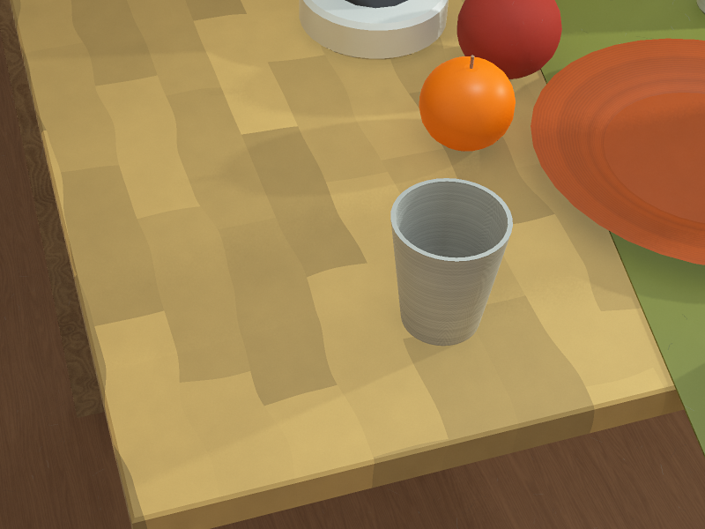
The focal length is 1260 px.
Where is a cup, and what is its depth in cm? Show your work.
Location: (448, 230)
Opposite edges: (413, 335), (465, 180)
Span in pixels = sqrt((465 - 413)^2 + (335 - 180)^2) = 163 px
True span ≈ 10.5 cm
Distance = focal length * true span / span in pixels = 1260 * 10.5 / 163 = 81.2 cm
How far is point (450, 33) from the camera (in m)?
1.056
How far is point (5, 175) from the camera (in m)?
2.293
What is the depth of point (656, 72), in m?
1.005
